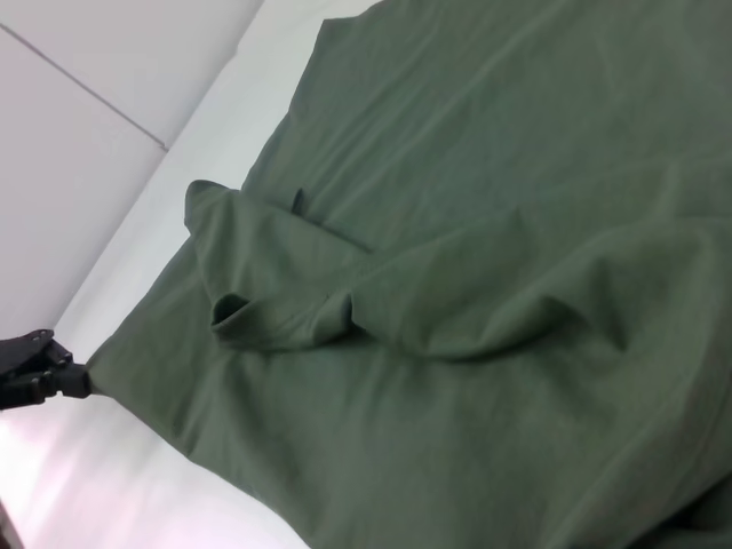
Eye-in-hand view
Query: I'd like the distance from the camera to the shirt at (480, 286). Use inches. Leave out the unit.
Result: 12.3
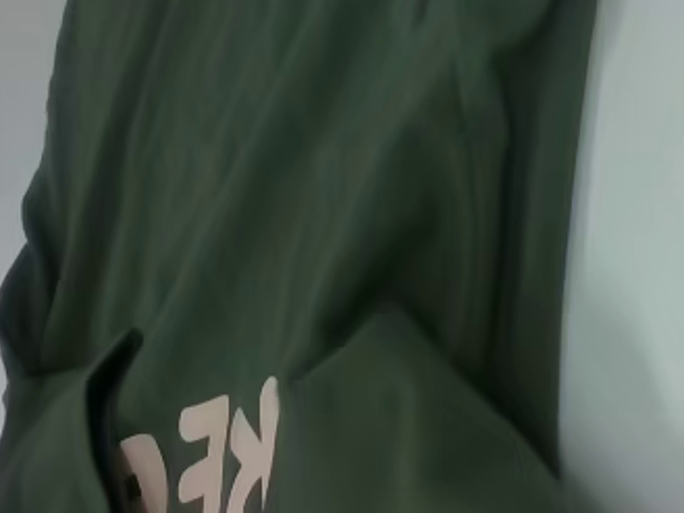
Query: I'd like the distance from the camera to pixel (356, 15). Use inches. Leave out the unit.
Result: 15.6
